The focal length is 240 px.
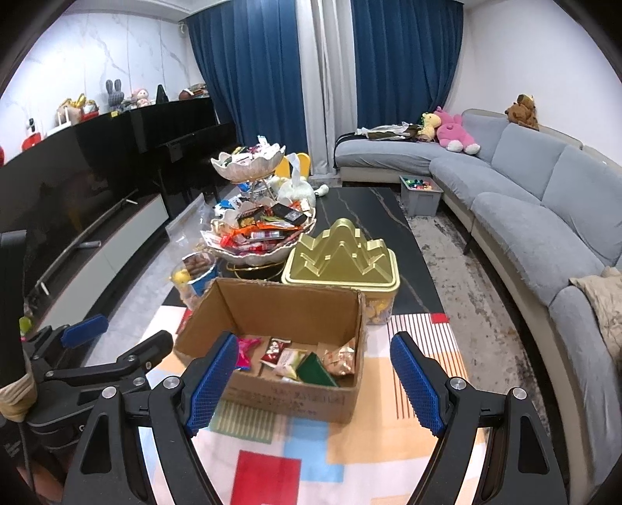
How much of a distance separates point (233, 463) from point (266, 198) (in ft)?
2.14

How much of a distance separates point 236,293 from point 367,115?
2502 millimetres

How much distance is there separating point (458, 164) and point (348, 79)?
1.51m

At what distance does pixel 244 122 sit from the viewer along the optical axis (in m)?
2.17

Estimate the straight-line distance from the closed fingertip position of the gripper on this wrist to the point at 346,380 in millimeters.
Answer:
257

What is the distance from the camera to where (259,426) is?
31.0 cm

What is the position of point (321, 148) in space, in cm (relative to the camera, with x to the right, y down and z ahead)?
(7.7, -127.6, 233.9)

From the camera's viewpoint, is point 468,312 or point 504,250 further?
point 468,312

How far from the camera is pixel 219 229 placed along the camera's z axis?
561mm

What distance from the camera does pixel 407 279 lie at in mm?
546

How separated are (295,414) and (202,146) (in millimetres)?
2085

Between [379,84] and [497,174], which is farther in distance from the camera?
[379,84]

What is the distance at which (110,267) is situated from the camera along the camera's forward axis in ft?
3.32

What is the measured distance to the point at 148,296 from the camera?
45.89 inches

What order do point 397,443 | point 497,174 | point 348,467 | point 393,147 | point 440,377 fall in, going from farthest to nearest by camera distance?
point 393,147 > point 497,174 > point 397,443 > point 348,467 > point 440,377

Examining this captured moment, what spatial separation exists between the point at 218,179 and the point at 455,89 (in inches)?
106.73

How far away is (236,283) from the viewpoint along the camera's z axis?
0.36 meters

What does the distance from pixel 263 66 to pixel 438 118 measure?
185.2cm

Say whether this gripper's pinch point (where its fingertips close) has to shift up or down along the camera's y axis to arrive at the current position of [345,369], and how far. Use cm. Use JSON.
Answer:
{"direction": "down", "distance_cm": 11.2}

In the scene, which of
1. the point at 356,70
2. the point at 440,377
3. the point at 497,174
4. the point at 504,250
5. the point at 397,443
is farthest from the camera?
the point at 356,70

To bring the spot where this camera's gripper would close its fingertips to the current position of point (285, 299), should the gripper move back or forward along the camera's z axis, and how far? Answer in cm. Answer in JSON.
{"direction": "forward", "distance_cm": 23.0}

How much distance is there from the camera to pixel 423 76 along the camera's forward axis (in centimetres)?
170.3

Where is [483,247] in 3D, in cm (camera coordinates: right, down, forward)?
(86.3, -10.2, 99.9)

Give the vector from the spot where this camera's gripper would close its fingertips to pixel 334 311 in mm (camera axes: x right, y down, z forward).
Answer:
(29, 30, 226)

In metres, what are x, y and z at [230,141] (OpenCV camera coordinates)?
(-0.888, -1.336, 2.170)

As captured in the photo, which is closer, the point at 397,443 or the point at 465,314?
the point at 397,443

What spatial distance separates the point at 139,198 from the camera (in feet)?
4.67
